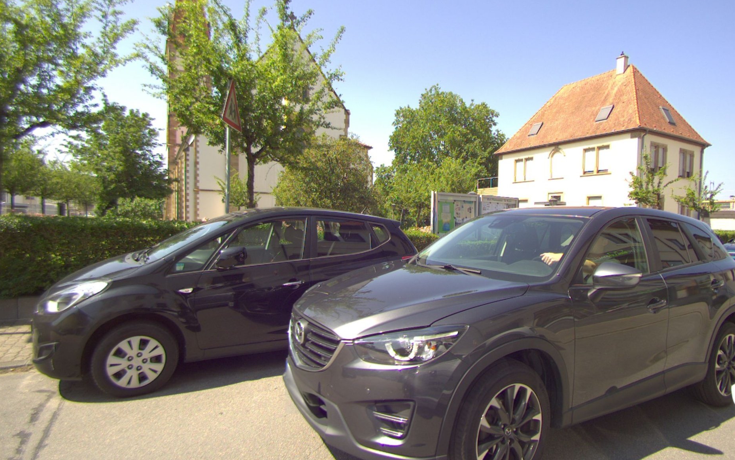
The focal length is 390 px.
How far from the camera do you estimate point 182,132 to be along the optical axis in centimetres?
768

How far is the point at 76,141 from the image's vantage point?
120 feet

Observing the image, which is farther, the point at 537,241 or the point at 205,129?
the point at 205,129

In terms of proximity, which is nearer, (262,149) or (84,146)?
(262,149)

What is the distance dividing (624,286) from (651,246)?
92cm

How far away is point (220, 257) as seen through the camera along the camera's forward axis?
353cm

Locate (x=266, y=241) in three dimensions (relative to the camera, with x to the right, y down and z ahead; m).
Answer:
(-1.34, 0.15, 5.22)

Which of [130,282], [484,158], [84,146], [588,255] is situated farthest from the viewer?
[484,158]

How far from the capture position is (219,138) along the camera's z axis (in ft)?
24.1

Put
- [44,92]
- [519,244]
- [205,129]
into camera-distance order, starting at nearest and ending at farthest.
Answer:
[519,244] → [44,92] → [205,129]

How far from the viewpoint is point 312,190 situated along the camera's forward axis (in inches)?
636

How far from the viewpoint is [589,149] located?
28.5 metres

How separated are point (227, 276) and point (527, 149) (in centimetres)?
3376

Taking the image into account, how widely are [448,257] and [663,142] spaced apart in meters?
32.5

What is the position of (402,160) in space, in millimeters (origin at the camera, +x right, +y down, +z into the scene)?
(5030, -9525, 55336)

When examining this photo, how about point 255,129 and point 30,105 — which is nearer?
point 30,105

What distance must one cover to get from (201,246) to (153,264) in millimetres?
419

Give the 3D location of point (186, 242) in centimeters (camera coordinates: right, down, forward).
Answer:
(-164, 11, 355)

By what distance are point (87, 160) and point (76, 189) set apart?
25.7 ft

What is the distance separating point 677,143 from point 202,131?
3410 cm

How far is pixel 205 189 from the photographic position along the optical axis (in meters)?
34.6

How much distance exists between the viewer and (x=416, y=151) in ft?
173

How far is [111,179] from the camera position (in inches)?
1532
